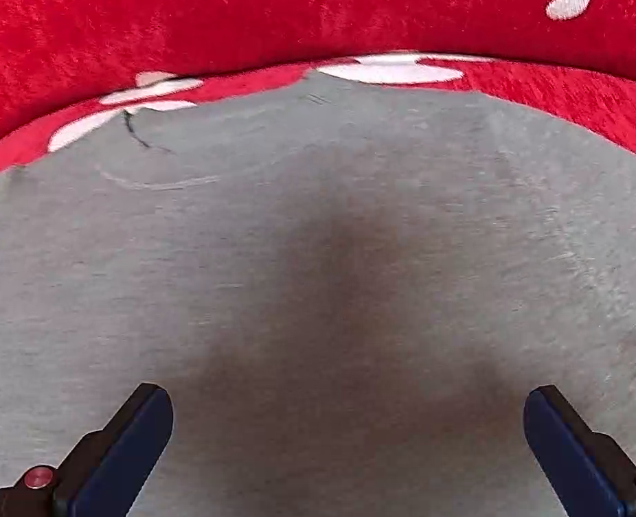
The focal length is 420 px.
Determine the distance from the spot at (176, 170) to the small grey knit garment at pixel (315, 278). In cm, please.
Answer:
Estimated: 11.0 centimetres.
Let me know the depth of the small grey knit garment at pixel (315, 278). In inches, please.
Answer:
About 6.9 inches.
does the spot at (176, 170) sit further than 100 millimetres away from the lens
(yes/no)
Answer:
Yes.
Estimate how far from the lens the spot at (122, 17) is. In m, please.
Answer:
0.236 metres.
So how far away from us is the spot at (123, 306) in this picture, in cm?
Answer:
That's 17.8 centimetres.
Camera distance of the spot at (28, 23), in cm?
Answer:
Roughly 22.6 centimetres from the viewpoint.
